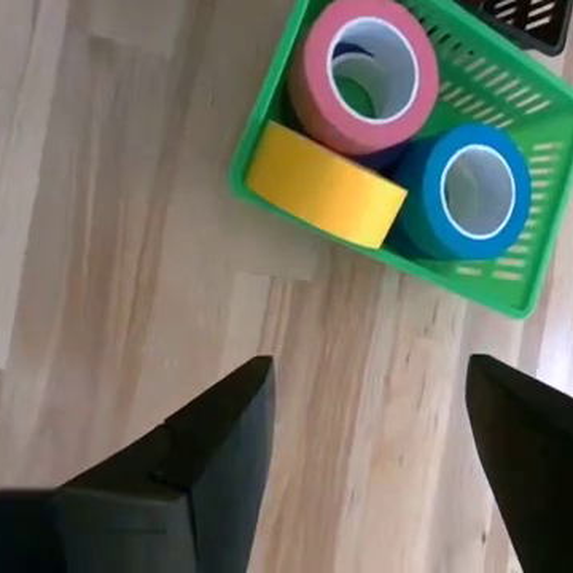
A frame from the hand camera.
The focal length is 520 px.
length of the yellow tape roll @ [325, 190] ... 0.05 m.
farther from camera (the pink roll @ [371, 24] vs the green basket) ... The green basket.
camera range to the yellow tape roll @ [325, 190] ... 0.17 m.
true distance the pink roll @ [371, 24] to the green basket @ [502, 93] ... 0.08 m.
